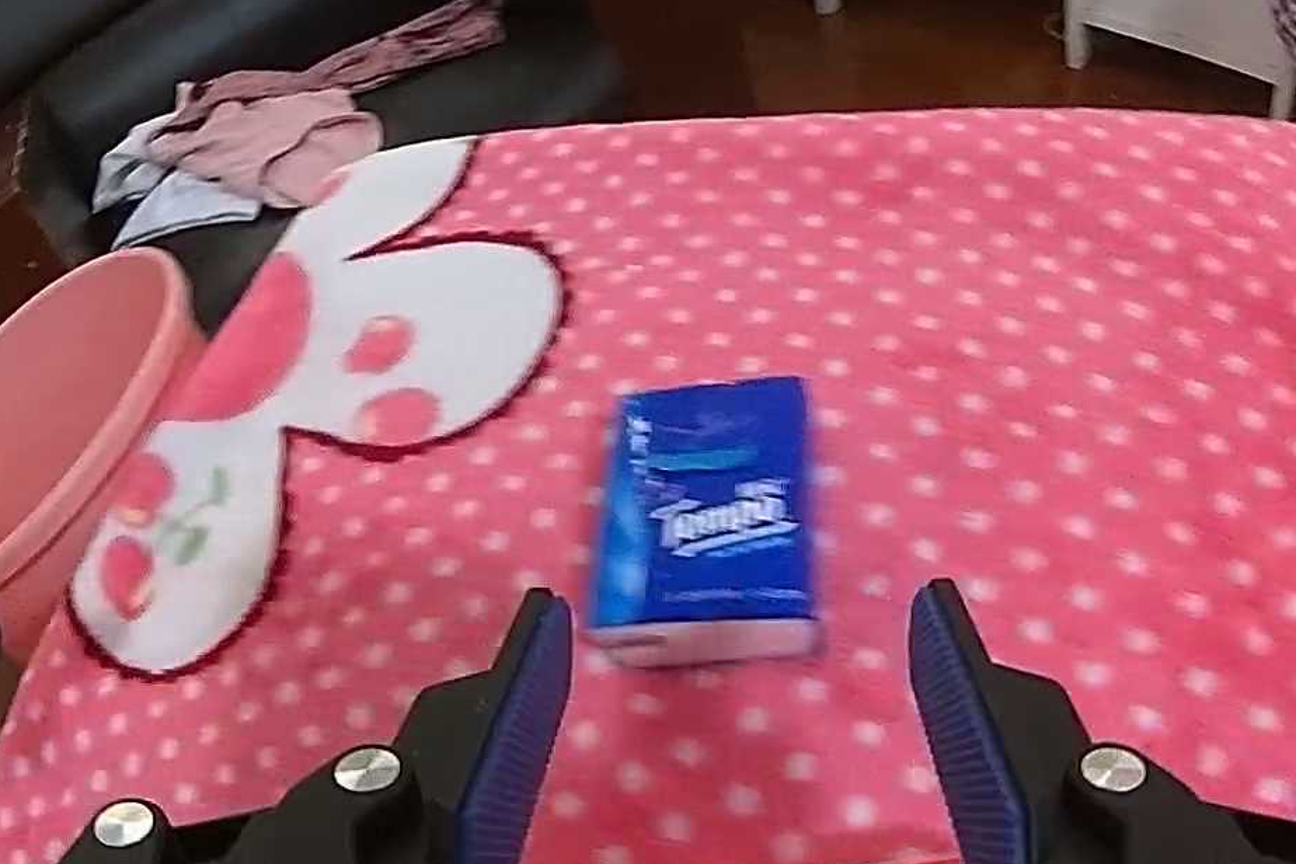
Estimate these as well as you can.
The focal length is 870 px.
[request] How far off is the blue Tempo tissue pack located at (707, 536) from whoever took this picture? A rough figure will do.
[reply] 21 centimeters
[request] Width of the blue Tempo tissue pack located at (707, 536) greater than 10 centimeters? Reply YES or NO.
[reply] NO
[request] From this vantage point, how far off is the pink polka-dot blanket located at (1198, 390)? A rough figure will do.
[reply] 24 centimeters
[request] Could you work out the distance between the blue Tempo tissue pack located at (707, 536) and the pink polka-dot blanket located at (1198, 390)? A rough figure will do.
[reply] 15 centimeters
